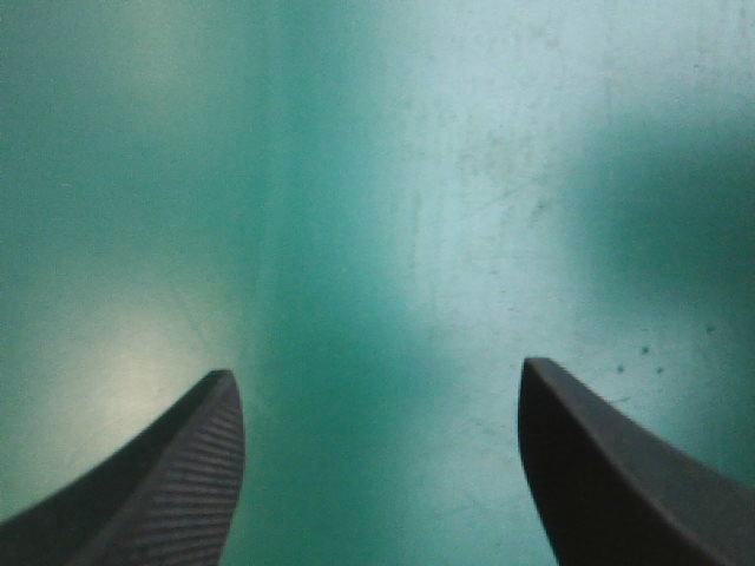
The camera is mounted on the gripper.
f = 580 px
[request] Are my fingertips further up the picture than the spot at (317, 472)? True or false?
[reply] true
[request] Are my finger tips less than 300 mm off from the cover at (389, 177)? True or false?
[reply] true
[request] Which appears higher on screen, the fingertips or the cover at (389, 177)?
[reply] the cover at (389, 177)
